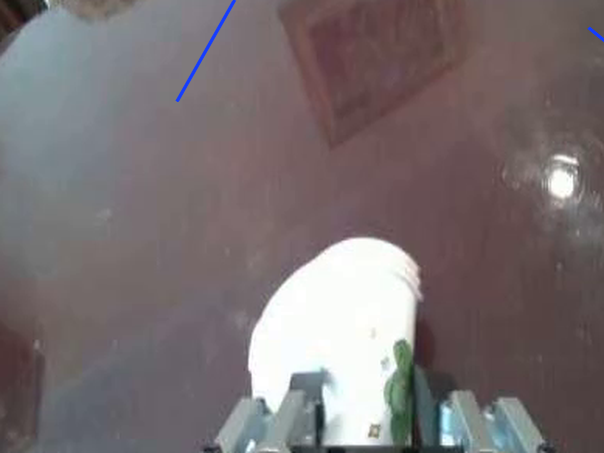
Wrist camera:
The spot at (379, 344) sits twenty-one centimetres from the camera.
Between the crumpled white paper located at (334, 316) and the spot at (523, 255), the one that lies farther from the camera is the spot at (523, 255).
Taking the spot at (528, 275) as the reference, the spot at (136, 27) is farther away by thirty-one centimetres.
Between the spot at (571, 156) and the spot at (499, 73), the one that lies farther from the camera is the spot at (499, 73).
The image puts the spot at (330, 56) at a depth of forty centimetres.
